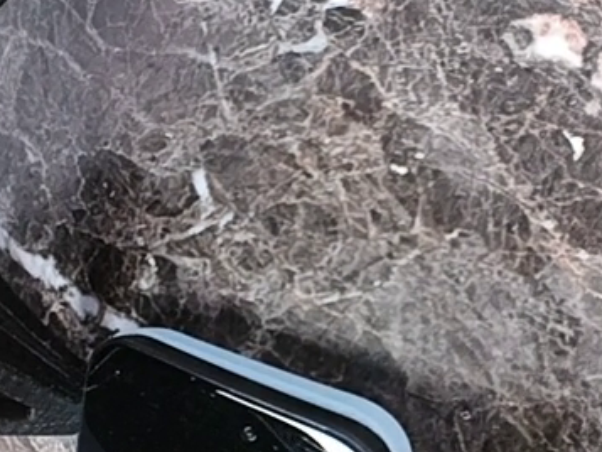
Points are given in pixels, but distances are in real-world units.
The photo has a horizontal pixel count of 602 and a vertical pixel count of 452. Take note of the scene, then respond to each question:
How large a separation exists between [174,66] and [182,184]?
31mm

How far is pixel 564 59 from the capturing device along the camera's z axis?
104 millimetres

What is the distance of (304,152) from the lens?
12.3 centimetres

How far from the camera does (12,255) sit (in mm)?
156

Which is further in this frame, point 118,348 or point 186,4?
point 186,4

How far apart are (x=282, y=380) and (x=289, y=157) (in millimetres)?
47

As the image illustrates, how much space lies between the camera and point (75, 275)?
0.145 m

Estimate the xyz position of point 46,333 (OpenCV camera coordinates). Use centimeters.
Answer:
(-5.9, 2.4, 12.3)

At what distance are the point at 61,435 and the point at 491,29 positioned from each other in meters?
0.147

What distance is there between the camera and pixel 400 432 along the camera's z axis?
10.6 centimetres

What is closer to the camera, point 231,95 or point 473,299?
point 473,299

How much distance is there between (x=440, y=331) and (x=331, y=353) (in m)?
0.023

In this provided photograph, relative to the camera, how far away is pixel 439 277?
0.359 feet

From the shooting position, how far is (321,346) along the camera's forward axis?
117 millimetres

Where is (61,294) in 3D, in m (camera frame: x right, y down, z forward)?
(-0.065, 0.018, 0.146)

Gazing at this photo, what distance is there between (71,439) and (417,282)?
10.2 centimetres

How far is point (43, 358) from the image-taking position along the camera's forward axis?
11.7 centimetres

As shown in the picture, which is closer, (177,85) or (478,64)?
(478,64)

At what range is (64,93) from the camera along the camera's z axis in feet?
0.505

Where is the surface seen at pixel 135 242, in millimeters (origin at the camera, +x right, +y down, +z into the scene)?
(-40, 4, 138)

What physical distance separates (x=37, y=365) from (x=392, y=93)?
9.5 centimetres
